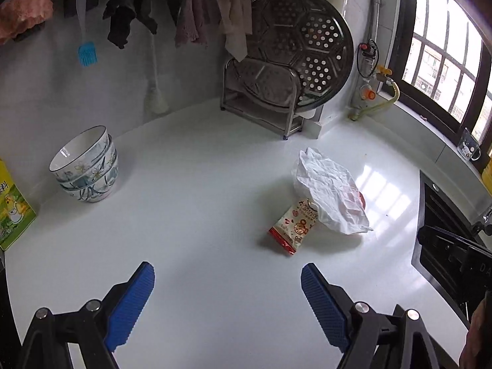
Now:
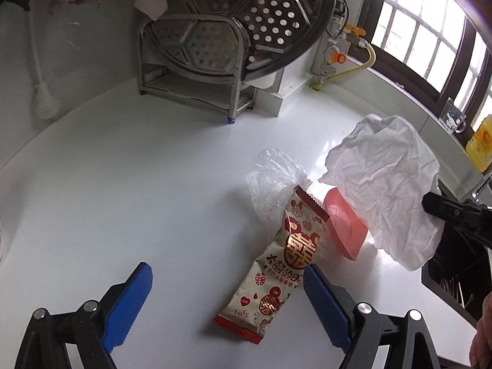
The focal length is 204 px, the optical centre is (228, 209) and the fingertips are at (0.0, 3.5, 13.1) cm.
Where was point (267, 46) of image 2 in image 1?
[311, 90]
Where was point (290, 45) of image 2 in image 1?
[325, 90]
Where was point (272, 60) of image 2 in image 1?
[314, 100]
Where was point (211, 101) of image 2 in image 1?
[273, 123]
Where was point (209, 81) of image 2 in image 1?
[272, 109]
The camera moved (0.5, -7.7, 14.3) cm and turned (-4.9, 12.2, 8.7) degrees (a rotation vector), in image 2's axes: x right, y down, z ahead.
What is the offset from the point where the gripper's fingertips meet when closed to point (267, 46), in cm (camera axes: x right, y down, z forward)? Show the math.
In image 1: (311, 90)
Lens distortion: too large to triangulate
Depth by eye ≈ 19.9 cm
Right of the camera ≈ 5.1 cm
Down from the camera ≈ -21.2 cm
Offset = (right, down, depth) - fingertips = (5.1, -21.2, 19.9) - (0.0, 3.5, 13.1) = (5.1, -24.7, 6.8) cm
If I closed now, would that point be between the fingertips? no
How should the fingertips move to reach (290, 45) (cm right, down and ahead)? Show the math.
In image 1: (325, 90)
Lens distortion: too large to triangulate
Depth by eye ≈ 18.5 cm
Right of the camera ≈ 7.8 cm
Down from the camera ≈ -20.6 cm
Offset = (right, down, depth) - fingertips = (7.8, -20.6, 18.5) - (0.0, 3.5, 13.1) = (7.8, -24.1, 5.4) cm
If I closed now, would that point be between the fingertips? no
